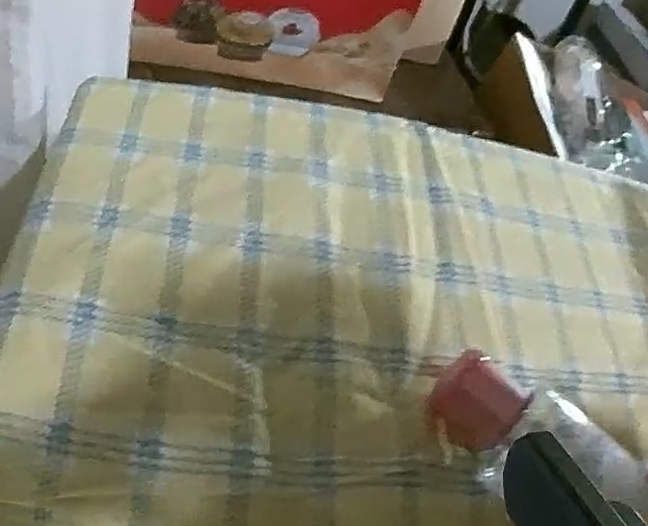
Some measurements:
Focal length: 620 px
the point at 382,199 z-depth: 28.3 centimeters
the point at 275,153 range from camera: 28.2 centimeters
foreground pick, the point at 212,126 vs the point at 312,501: The point at 312,501
